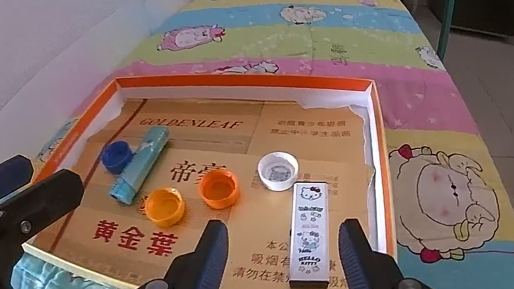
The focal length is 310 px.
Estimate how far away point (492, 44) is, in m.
1.692
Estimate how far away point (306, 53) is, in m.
0.421
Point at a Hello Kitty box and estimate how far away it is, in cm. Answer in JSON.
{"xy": [311, 234], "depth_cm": 20.1}
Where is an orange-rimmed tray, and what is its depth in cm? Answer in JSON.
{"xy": [383, 178], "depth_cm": 22.0}
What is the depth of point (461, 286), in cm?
17.6
